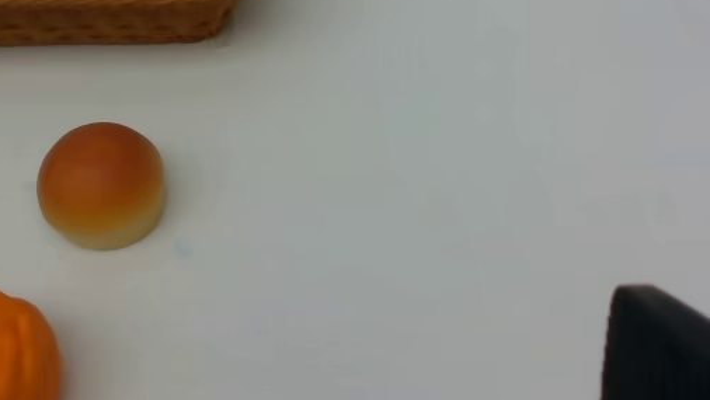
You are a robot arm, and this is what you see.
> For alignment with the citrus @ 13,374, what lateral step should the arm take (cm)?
Looks like 9.7 cm to the left.
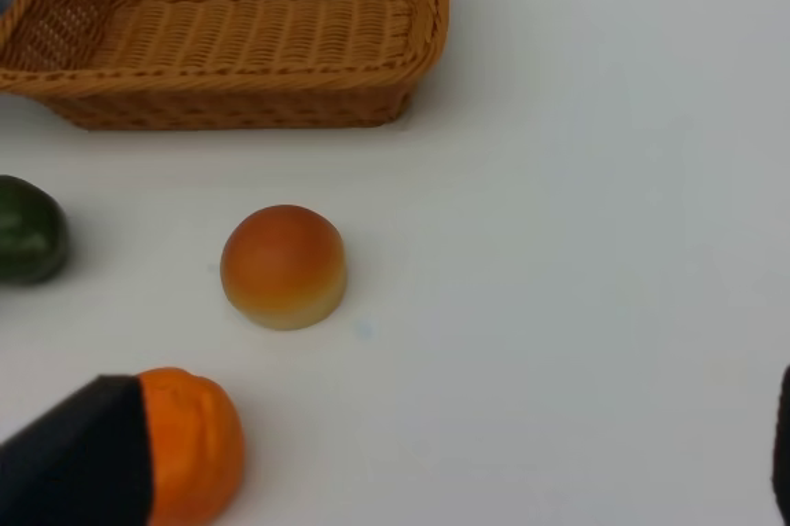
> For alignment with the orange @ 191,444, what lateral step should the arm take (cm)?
Looks like 10.0 cm to the left.
